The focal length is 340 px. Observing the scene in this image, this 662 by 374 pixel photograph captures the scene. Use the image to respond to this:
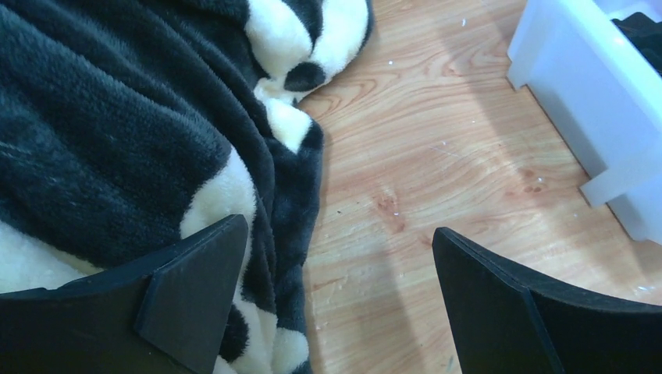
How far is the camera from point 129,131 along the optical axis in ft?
0.35

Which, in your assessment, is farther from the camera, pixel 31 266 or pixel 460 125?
pixel 460 125

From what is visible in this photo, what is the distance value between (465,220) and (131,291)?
0.18 metres

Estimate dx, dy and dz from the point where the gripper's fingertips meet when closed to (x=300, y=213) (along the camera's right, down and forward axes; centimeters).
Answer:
(-2.2, -0.5, 5.7)

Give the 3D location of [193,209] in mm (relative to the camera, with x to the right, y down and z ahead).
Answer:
(-53, 7, 125)

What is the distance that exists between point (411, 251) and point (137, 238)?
15.4 centimetres

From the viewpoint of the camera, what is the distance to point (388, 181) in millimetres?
228

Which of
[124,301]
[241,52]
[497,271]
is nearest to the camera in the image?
[124,301]

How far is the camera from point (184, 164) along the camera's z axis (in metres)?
0.12

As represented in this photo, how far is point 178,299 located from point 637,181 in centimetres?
20.7

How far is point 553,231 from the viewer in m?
0.20

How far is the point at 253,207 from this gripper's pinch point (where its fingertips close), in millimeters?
39

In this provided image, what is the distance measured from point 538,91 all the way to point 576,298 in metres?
0.19

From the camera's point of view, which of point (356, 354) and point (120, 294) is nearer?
point (120, 294)

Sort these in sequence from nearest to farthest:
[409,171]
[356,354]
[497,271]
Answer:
[497,271] < [356,354] < [409,171]

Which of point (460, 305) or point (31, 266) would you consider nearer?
point (31, 266)

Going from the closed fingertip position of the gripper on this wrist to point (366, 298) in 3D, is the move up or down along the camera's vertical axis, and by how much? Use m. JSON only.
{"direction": "down", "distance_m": 0.048}

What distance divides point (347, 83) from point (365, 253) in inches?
5.13

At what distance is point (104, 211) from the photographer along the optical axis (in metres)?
0.10

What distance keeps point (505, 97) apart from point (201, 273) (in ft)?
0.73

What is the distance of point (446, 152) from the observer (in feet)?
0.74

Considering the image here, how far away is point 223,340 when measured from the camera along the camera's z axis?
0.13 m

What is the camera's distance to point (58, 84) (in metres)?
0.09

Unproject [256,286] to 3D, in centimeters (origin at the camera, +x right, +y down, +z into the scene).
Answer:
(-3.8, 4.6, 16.0)

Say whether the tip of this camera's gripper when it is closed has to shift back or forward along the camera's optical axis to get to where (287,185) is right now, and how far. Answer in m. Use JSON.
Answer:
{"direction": "forward", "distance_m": 0.054}

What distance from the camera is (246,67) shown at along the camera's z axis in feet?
0.62

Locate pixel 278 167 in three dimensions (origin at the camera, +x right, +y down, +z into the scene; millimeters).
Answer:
(-35, -13, 200)
